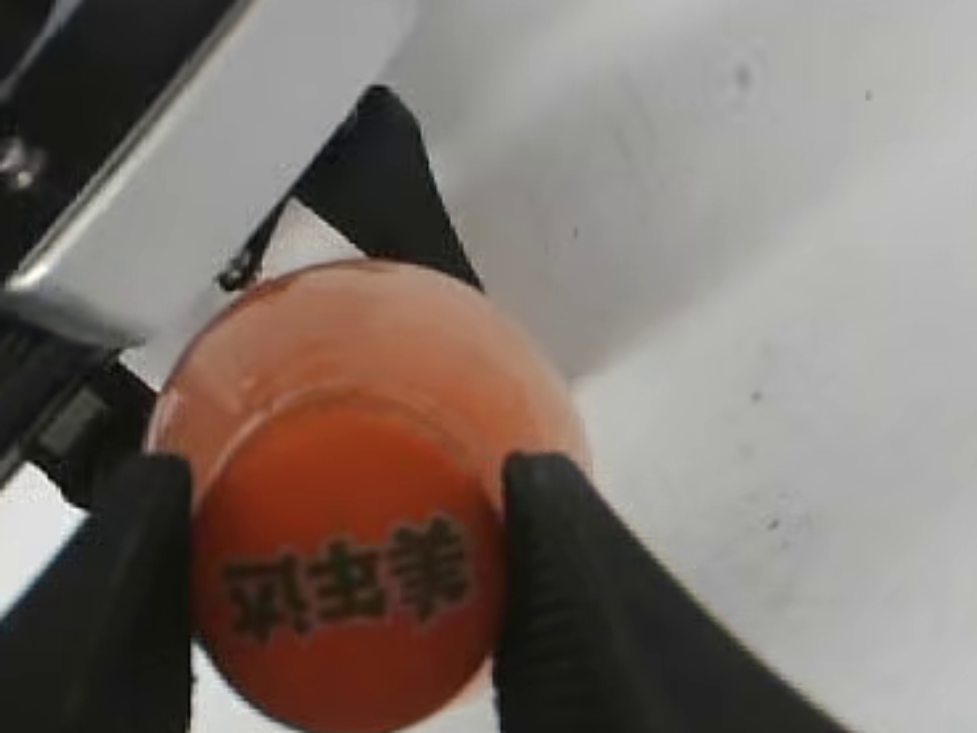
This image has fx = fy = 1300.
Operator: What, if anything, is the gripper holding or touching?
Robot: The gripper has a round orange object with dark Chinese characters on it between its two fingers.
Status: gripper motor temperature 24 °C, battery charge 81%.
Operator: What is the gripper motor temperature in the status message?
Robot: The gripper motor temperature is 24 °C.
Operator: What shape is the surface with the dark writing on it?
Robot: Round, like a disc
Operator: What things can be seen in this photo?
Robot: Black gripper fingers, orange capped object, metal and black parts, pale surface
Operator: Straight-line distance, gripper fingertips to the orange cap at (345, 602)?
Robot: 0.007 m.
